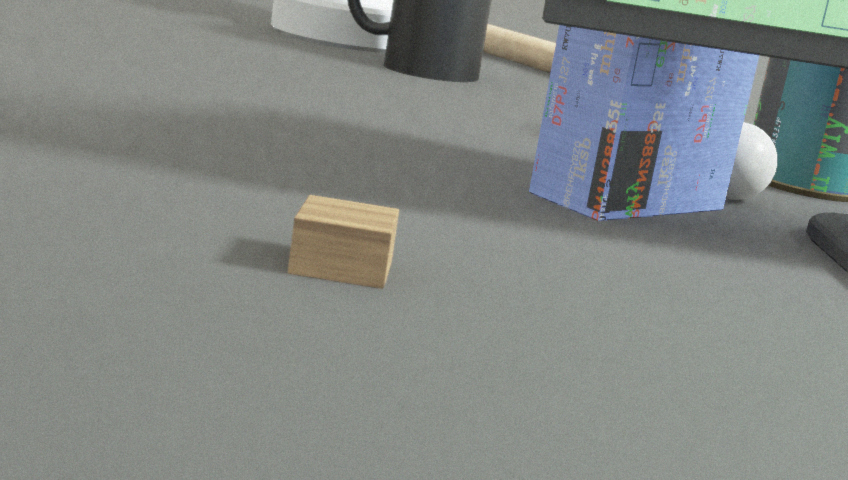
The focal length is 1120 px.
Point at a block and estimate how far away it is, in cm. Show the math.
Location: (343, 241)
Opposite edges: (292, 233), (392, 249)
Span in the image = √((392 - 292)² + (249 - 233)²) = 101 px
True span ≈ 3.3 cm
Depth = focal length · true span / span in the image = 1120 · 3.3 / 101 = 36.6 cm
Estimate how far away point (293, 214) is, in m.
0.433
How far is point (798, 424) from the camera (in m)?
0.311
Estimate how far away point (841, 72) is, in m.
0.590
